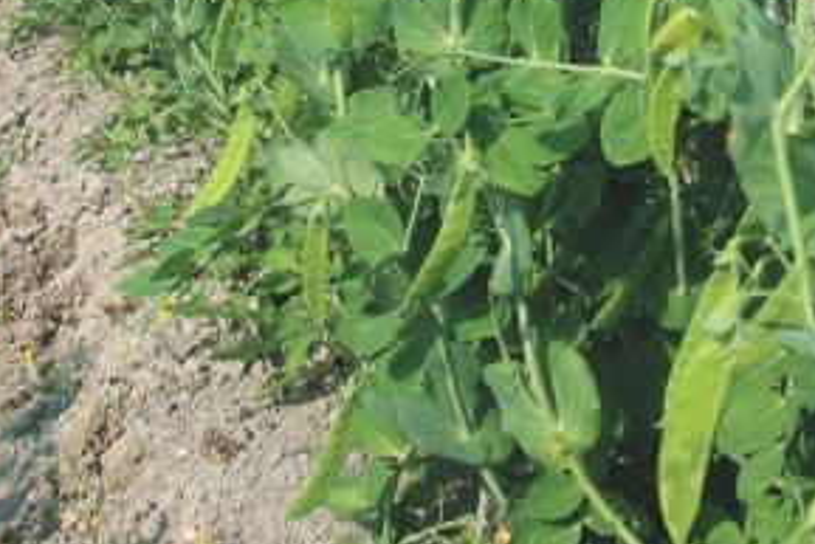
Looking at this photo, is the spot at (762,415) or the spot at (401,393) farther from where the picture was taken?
The spot at (401,393)
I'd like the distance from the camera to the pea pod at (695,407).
Approximately 790 millimeters
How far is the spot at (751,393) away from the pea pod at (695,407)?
Approximately 75 millimeters
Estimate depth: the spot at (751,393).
Approximately 861 millimeters
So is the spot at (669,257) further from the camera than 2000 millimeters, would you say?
No
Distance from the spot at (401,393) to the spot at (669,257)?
Approximately 124 millimeters
